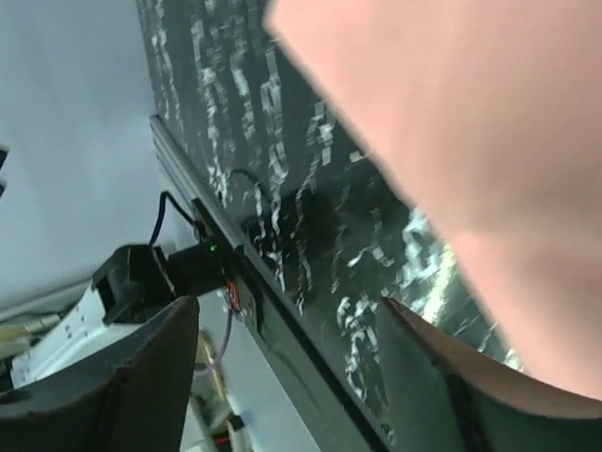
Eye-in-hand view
Looking at this photo, what's the depth of the salmon-pink t-shirt at pixel (481, 107)? In inches, please. No need to be exact. Write numbers in words.
five inches
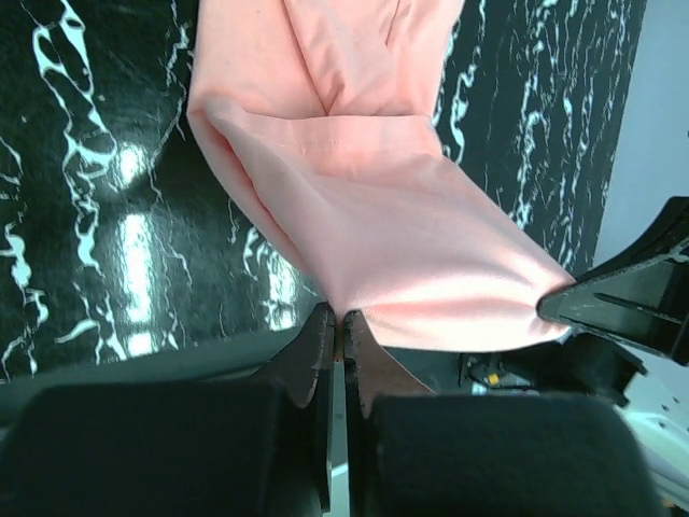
Looking at this photo, what's the depth of point (184, 321)? In inches, please. No need to be exact. Write numbers in words.
twelve inches
